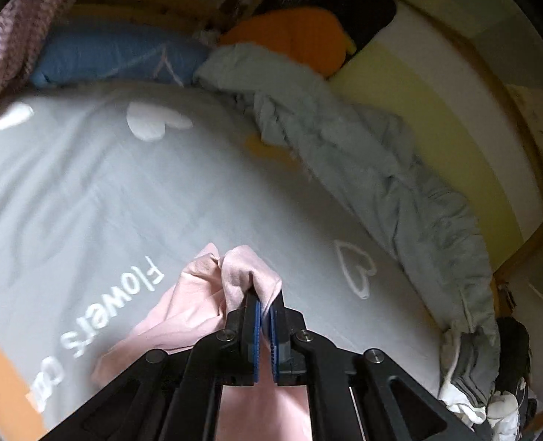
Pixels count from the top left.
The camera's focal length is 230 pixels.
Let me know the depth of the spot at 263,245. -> Seen from the camera, the spot at 263,245 lies at a depth of 26.1cm.
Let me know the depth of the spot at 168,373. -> Seen from the camera, the spot at 168,373 lies at a depth of 5.5cm.
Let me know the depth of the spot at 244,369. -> Seen from the camera, the spot at 244,369 lies at a depth of 6.2cm.
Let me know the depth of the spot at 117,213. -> Seen from the camera, the spot at 117,213 lies at a depth of 17.0cm.
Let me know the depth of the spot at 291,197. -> Seen from the camera, the spot at 291,197 lies at a depth of 38.5cm.
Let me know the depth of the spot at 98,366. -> Seen from the camera, the spot at 98,366 lies at a depth of 8.5cm.
